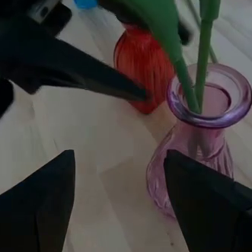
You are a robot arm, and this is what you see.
> how much sideways and how much vertical for the gripper to target the vase seen at (x=199, y=132)
(Unit: centimetres)
right 4.5 / up 0.0
> how far do the fingers have to go forward to get to the vase seen at (x=199, y=132)
(Unit: centimetres) Digits only.
2.9
